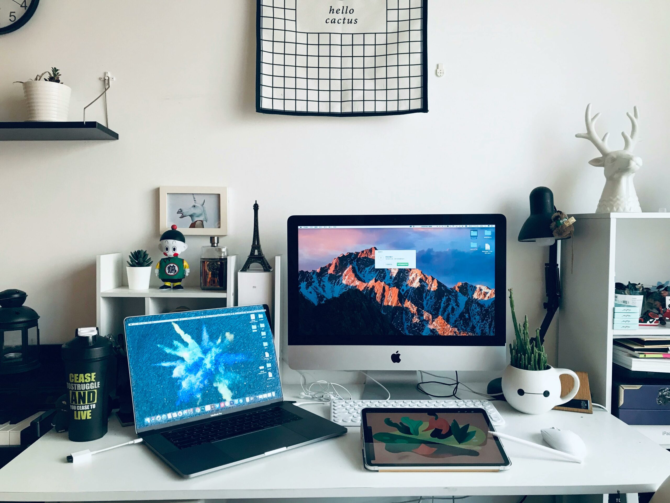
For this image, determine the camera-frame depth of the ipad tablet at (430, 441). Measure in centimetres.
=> 107.5
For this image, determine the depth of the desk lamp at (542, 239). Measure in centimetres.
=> 140.2
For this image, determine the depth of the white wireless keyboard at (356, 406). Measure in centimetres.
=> 124.2
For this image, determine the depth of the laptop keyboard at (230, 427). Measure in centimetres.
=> 113.5
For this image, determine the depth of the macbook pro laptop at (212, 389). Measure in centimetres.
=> 119.4
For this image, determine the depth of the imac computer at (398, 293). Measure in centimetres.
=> 133.2
